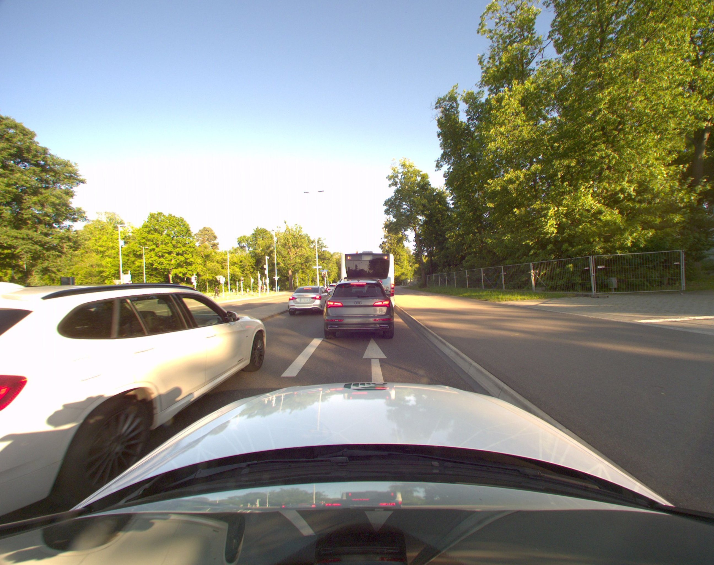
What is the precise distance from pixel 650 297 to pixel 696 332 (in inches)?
313

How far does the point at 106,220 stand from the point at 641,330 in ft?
323

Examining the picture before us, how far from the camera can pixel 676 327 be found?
19.2 feet

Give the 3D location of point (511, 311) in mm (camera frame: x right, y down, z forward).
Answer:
(5530, 1129, 9882)

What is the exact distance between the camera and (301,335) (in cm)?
775

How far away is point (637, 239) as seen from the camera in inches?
519

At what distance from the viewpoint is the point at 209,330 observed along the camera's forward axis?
3.33 m

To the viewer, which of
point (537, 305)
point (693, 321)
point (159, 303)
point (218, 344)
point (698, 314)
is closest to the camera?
point (159, 303)

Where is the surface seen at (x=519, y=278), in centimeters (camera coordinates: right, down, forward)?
(1130, -18, 1921)

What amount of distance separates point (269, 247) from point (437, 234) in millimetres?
54240

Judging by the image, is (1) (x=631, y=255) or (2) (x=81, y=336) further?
(1) (x=631, y=255)

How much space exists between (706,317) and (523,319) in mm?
4010

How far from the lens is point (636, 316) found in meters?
7.48

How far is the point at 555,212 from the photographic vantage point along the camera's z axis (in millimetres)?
16423

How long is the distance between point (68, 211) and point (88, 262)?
46481 mm

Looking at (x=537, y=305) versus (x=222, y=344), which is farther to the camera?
(x=537, y=305)

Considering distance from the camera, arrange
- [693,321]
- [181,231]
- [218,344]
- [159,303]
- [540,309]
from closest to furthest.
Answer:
1. [159,303]
2. [218,344]
3. [693,321]
4. [540,309]
5. [181,231]

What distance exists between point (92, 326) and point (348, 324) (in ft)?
16.2

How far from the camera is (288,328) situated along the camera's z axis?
912cm

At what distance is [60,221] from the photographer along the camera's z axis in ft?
87.4

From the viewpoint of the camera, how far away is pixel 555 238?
1618cm

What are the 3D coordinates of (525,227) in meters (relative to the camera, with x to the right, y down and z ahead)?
(12.86, -4.12, 20.96)

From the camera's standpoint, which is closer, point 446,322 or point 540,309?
point 446,322
